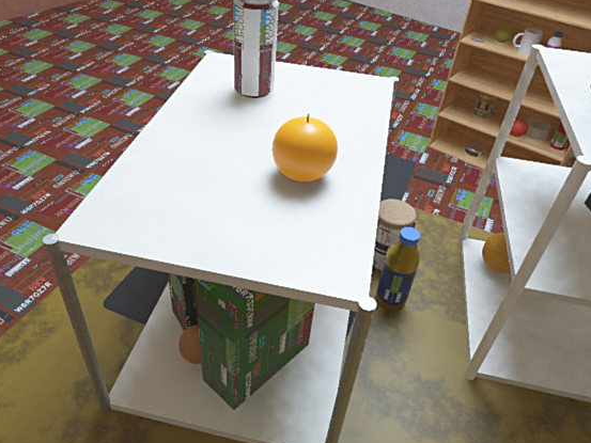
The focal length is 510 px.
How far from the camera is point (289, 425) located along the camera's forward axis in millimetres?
690

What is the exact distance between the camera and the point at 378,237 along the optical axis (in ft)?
2.963

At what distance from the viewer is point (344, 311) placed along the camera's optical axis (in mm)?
850

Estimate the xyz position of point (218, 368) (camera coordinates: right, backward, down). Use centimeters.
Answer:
(-10.2, -66.7, 19.5)

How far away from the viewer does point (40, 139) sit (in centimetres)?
233.4

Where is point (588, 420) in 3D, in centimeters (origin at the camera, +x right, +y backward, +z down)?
(42.5, -75.1, 28.9)

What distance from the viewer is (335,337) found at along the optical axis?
807mm

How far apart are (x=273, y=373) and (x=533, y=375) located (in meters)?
0.401

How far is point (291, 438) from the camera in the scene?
67.6 cm

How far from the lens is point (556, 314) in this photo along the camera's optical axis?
0.887 metres

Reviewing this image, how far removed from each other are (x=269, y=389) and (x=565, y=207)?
17.75 inches

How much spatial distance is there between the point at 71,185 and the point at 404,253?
5.626 ft

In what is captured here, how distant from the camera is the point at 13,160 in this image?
7.192 ft

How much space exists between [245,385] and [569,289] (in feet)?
1.444

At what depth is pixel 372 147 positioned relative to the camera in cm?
66.3

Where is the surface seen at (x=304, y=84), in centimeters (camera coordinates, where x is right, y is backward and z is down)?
(1.3, -78.9, -21.2)
